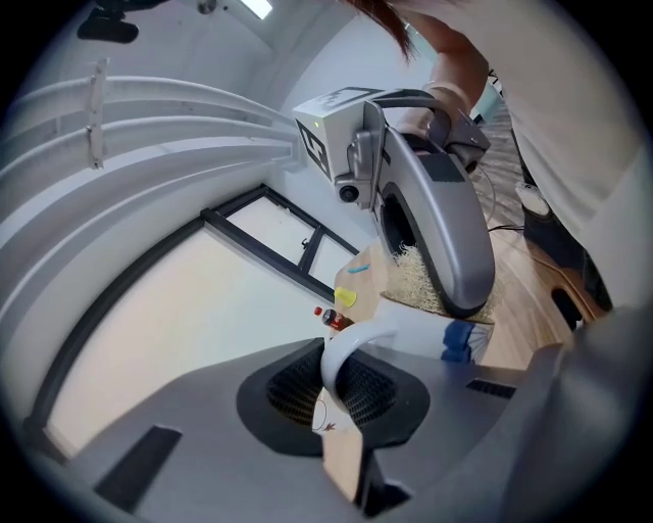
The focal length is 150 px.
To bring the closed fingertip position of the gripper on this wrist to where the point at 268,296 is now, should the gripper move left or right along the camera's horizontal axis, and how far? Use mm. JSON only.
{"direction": "left", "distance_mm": 376}

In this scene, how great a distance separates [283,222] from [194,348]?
1262 mm

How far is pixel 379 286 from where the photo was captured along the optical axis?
1.815 ft

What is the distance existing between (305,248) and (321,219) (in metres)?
0.476

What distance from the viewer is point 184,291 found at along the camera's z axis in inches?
26.27

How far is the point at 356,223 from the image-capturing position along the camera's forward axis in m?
1.671

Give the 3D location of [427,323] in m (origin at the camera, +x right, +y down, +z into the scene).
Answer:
(0.058, 0.033, 0.075)

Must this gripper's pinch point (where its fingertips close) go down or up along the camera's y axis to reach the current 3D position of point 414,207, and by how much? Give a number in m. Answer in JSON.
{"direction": "up", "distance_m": 0.081}

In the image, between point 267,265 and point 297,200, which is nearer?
point 267,265

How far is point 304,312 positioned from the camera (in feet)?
3.464

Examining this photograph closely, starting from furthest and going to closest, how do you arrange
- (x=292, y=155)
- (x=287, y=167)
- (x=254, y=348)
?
(x=292, y=155)
(x=287, y=167)
(x=254, y=348)

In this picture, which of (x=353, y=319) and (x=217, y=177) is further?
(x=217, y=177)

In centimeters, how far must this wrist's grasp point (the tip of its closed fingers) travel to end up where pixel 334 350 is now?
2.9

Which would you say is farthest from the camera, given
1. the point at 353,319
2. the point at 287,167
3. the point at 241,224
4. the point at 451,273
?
the point at 287,167

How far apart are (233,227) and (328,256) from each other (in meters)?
0.881

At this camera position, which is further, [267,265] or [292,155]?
[292,155]

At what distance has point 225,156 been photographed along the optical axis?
3.287 feet

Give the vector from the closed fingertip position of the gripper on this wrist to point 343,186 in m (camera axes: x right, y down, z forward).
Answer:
(0.008, -0.121, 0.015)

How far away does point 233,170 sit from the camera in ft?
3.255

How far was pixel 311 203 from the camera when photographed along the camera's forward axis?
1.620 m

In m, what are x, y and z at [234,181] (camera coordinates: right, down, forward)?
(-0.737, -0.678, 1.067)

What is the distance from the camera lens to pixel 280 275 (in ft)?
3.671

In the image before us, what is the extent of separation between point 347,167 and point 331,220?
162.7 centimetres

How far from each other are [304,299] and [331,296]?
0.204 m

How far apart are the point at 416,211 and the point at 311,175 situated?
225.1cm

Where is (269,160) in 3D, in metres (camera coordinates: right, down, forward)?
(-0.603, -1.138, 1.462)

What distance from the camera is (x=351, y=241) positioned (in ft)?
5.872
